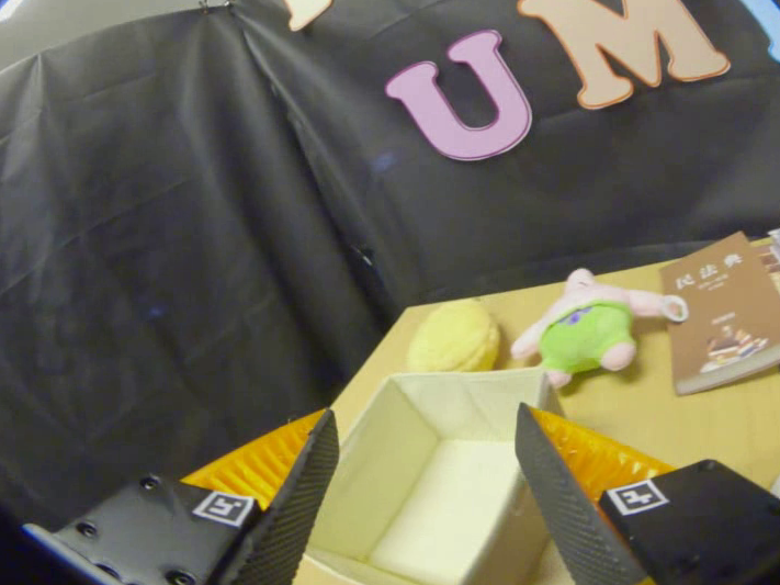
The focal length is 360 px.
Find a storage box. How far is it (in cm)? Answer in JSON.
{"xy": [436, 492], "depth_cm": 37.9}
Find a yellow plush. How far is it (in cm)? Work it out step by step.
Position in the image: (454, 336)
Endpoints: (413, 336), (502, 334)
Apparent span = sqrt((502 - 413)^2 + (336 - 334)^2) = 89 px
Real span ≈ 15.1 cm
Distance from the camera = focal length * real span / apparent span = 360 * 15.1 / 89 = 61.1 cm
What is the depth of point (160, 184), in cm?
67.7
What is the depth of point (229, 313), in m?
0.776
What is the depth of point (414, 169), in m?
0.906
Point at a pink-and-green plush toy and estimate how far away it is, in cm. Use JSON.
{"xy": [595, 325], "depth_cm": 42.9}
